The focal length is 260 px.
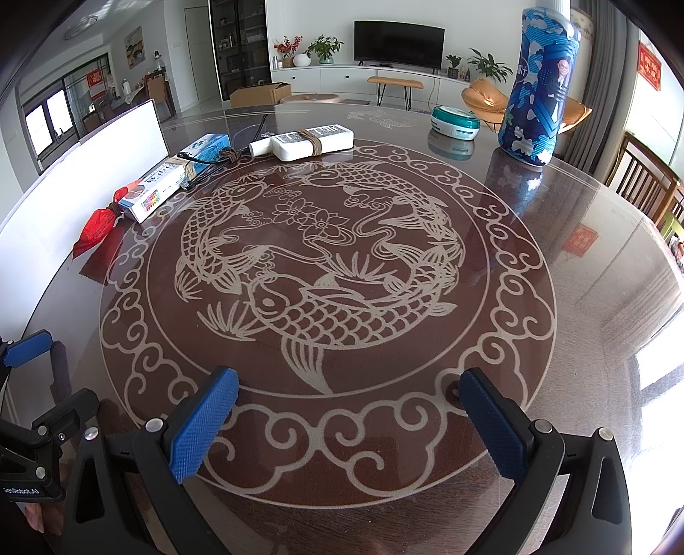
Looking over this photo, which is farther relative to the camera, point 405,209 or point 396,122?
point 396,122

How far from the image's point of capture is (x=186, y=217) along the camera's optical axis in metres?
0.19

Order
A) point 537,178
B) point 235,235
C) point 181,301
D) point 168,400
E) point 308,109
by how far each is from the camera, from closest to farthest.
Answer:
point 168,400, point 181,301, point 235,235, point 537,178, point 308,109

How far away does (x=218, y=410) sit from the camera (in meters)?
0.09

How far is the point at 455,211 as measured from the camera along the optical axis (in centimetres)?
19.1

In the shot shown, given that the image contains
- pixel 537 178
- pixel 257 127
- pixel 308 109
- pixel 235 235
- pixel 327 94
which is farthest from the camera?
pixel 327 94

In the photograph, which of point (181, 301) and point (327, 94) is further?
point (327, 94)

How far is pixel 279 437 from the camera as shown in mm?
99

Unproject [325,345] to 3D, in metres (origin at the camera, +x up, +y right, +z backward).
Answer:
(-0.025, -0.010, -0.126)

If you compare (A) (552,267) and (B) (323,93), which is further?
(B) (323,93)

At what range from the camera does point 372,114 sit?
1.155ft

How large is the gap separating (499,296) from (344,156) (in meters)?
0.20

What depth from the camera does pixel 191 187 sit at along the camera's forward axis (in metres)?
0.22

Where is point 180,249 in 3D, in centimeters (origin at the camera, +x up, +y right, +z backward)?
(3.3, -12.4, -16.8)

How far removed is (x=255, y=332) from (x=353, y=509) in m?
0.10

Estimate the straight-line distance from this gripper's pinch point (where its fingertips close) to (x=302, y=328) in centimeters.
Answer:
3.0

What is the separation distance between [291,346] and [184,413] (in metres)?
0.06

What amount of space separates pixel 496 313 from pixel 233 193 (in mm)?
227

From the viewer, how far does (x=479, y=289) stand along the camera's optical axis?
146 mm

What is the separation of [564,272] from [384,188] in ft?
0.55

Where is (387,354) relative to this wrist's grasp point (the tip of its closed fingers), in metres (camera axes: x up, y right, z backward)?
(0.007, 0.019, 0.006)

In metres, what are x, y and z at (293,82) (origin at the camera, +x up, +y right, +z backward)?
(2.303, -0.573, -2.145)

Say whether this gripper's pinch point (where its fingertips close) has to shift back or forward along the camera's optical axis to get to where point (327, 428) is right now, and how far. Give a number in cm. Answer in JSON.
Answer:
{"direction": "back", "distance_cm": 2.7}

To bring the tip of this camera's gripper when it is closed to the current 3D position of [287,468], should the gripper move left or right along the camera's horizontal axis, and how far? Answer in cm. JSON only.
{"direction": "left", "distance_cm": 2.6}

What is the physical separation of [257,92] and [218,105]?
1.11 m

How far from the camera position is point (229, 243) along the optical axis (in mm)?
170

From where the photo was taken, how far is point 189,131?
369 millimetres
